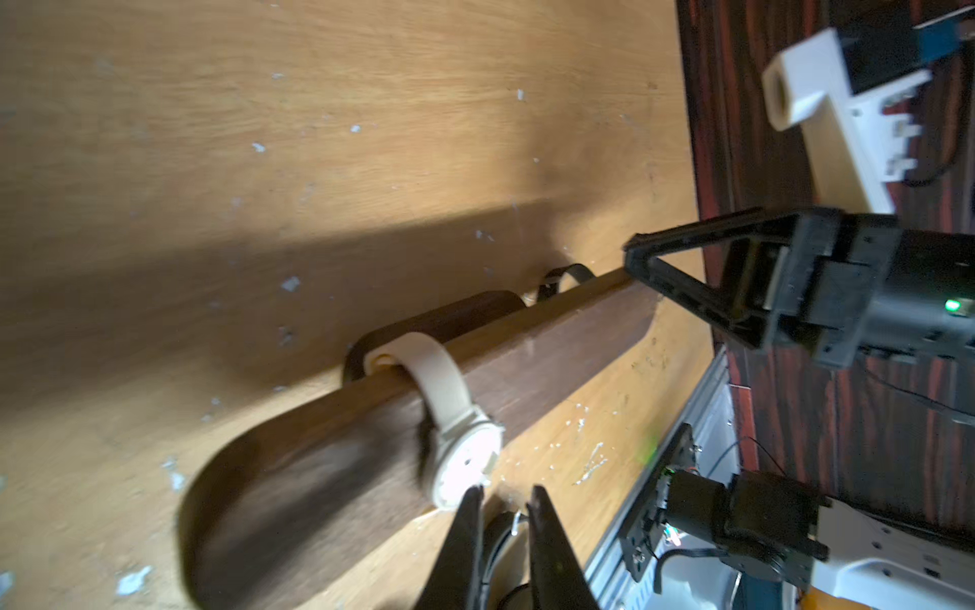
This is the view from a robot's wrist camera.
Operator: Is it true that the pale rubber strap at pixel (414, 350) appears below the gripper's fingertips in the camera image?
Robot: No.
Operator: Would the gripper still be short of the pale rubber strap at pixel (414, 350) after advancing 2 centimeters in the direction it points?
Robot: Yes.
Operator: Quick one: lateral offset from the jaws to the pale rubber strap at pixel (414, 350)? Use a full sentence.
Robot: Centering the tool tip on the pale rubber strap at pixel (414, 350) calls for a sideways translation of 2.7 centimeters left.
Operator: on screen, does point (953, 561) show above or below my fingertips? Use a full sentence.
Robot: Point (953, 561) appears below the fingertips in the shot.
